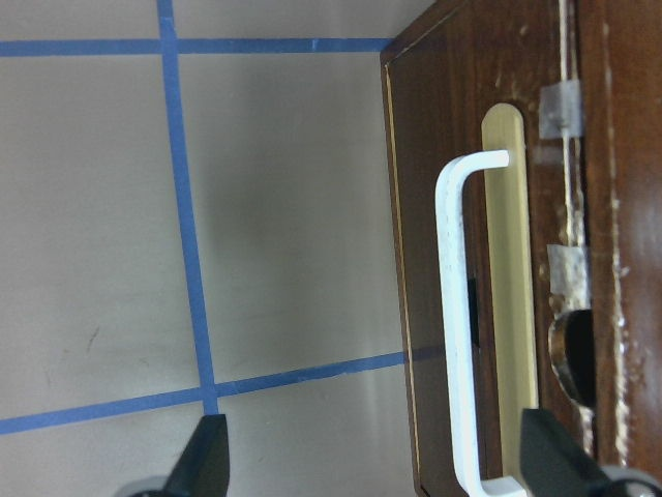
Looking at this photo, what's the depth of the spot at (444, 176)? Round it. ~8 inches
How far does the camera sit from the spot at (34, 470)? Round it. ~13 inches
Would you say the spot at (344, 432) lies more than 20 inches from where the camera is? no
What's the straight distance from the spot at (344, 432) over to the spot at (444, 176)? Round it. ~9 inches
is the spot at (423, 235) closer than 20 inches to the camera yes
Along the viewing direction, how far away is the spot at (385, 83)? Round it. ~14 inches
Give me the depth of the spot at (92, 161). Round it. ~12 inches
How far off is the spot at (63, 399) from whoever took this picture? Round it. ~13 inches
